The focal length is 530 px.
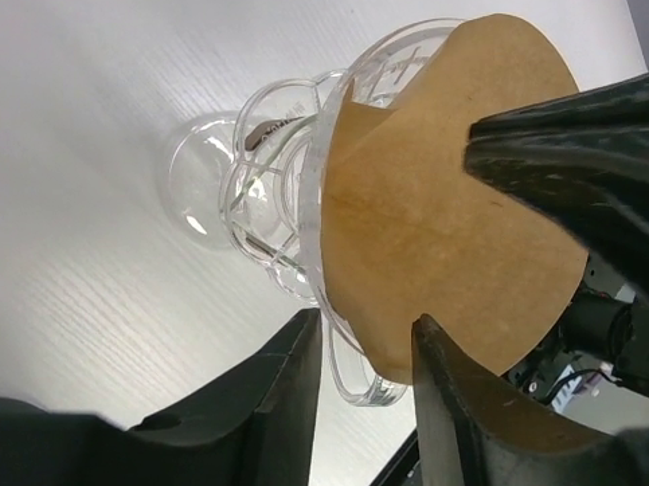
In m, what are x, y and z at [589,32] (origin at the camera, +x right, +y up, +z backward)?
(0.255, 0.203, -0.492)

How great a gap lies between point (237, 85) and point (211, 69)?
18 mm

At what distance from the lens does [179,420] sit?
2.96 inches

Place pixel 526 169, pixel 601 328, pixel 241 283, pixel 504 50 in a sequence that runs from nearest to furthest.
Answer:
pixel 526 169 < pixel 504 50 < pixel 241 283 < pixel 601 328

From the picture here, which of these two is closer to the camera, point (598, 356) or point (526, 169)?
point (526, 169)

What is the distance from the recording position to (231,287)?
34.9 centimetres

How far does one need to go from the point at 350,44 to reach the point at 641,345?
0.339 m

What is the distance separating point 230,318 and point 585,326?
1.109 feet

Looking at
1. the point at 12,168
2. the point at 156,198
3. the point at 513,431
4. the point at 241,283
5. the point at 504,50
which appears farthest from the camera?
the point at 241,283

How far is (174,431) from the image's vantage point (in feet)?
0.225

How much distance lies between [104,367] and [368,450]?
0.730 ft

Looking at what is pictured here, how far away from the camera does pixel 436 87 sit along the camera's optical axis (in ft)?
0.481

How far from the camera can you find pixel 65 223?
0.972 ft

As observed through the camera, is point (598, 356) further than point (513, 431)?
Yes

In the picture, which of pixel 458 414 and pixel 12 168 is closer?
pixel 458 414

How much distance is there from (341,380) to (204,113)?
215 millimetres

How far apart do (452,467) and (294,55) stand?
317mm

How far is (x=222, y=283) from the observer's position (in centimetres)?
34.5

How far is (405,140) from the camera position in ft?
0.493

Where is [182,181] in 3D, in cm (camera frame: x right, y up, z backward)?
(-8.5, 3.7, -32.4)

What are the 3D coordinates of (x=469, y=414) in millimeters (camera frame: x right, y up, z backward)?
(22, -26, -76)

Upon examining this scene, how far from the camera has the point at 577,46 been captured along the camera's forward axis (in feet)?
1.594

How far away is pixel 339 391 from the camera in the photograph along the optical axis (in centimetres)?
39.2
